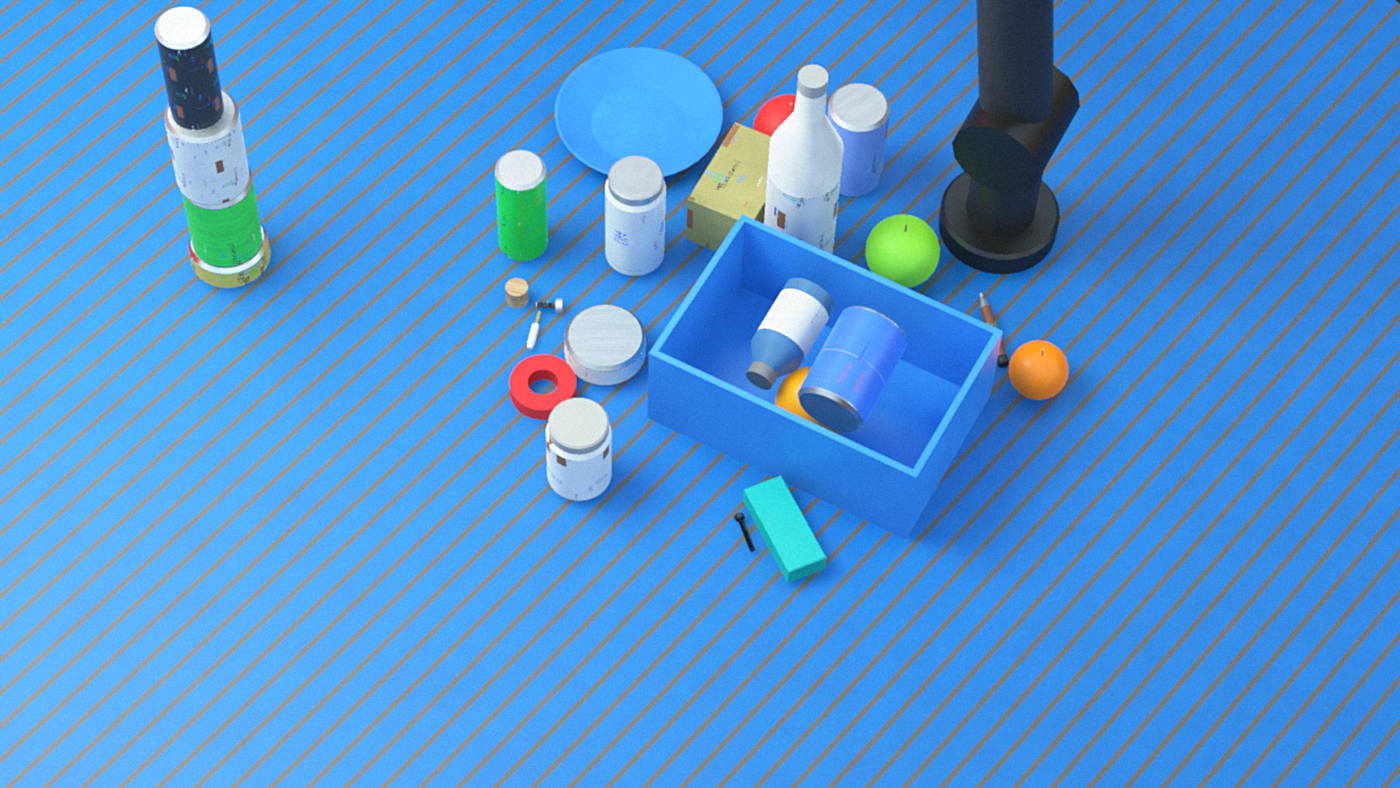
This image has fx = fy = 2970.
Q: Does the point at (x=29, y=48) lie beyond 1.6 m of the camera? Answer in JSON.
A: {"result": true}
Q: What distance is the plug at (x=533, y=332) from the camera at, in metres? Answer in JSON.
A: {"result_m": 3.13}
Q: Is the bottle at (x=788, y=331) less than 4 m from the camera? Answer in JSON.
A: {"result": true}
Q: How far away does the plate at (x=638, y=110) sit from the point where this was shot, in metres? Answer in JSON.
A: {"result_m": 3.30}
